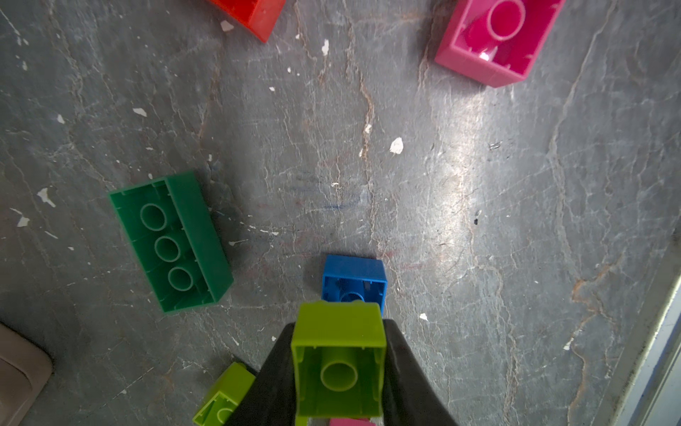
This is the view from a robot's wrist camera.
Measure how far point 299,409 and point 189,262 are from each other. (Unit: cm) 8.6 centimeters
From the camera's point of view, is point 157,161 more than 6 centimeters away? yes
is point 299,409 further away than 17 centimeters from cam no
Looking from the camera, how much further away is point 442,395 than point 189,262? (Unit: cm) 3.5 centimeters
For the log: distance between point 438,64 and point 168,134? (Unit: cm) 13.8 centimeters
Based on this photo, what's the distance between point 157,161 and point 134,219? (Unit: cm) 3.1 centimeters
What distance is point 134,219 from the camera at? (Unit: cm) 11.6 centimeters
